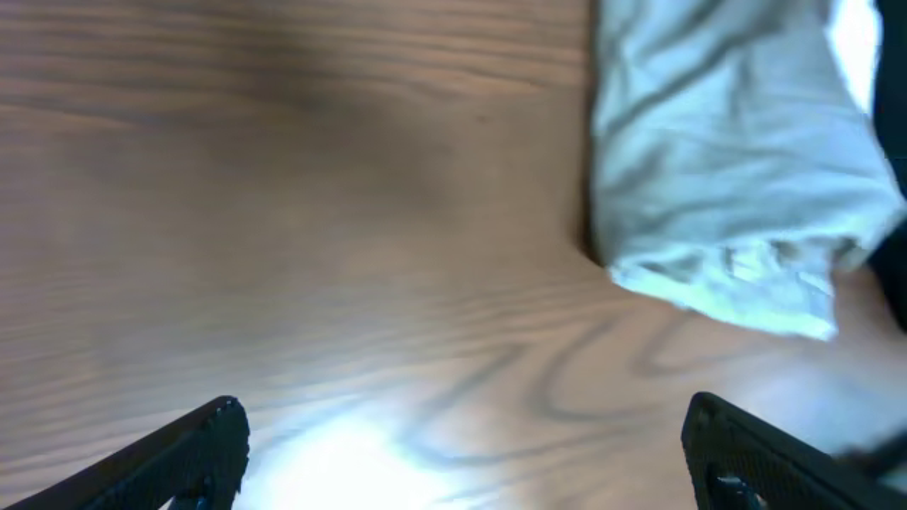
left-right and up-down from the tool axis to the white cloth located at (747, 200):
right by 219 millimetres, down by 42 millimetres
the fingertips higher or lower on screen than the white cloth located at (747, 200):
lower
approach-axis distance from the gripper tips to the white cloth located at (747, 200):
257 millimetres
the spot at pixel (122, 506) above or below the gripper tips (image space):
below
